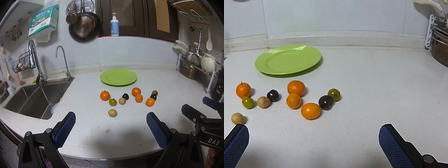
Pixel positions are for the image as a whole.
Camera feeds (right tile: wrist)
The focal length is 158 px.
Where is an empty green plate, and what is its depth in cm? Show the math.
Position in the image: (287, 60)
Edges: (254, 66), (321, 53)
Size in the image = sqrt((321 - 254)**2 + (66 - 53)**2) = 68 px
True size ~ 21.8 cm
Depth = focal length * true size / size in the image = 158 * 21.8 / 68 = 50.7 cm
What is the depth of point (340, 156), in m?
0.227
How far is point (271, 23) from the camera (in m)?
0.607
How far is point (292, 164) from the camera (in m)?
0.219
